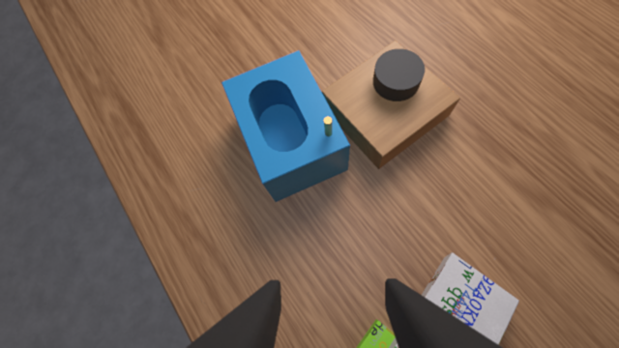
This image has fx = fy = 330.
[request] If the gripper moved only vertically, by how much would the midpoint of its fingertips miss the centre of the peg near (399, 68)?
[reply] 0.143 meters
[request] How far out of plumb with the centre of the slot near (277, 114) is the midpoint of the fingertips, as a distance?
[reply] 0.108 meters
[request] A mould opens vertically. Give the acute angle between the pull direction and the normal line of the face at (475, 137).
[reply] 0 degrees
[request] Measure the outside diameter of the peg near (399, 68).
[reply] 0.032 meters
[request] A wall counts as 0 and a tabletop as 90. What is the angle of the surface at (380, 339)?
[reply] 90 degrees
